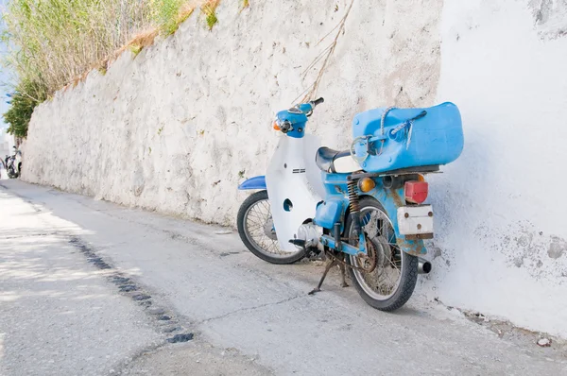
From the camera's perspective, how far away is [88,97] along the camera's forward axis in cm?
1343

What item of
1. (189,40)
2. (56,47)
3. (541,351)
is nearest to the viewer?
(541,351)

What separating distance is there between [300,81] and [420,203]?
2755 millimetres

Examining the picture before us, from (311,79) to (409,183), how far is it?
2563mm

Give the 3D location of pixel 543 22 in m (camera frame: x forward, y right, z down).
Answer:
(2.77, 1.45, -0.92)

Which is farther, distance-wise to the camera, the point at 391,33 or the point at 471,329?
the point at 391,33

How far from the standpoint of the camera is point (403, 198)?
297cm

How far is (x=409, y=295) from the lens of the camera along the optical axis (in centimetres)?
298

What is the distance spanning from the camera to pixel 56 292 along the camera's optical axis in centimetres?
358

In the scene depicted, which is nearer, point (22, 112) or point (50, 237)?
point (50, 237)

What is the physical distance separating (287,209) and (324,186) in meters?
0.60

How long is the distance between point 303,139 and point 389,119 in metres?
1.41

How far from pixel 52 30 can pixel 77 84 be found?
237 centimetres

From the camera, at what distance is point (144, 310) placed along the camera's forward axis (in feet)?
10.5

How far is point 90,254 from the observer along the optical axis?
16.1 ft

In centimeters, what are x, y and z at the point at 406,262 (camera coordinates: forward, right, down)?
(294, 73, 44)

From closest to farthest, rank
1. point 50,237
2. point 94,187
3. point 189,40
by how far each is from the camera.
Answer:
point 50,237 < point 189,40 < point 94,187

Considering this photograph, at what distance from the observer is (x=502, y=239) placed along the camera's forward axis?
116 inches

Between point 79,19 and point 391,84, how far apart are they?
1279cm

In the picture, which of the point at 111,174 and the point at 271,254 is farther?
the point at 111,174

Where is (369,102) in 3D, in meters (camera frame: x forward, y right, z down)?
(4.26, 0.74, -0.73)

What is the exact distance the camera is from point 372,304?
3.20m

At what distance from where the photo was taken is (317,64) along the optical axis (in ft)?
16.7
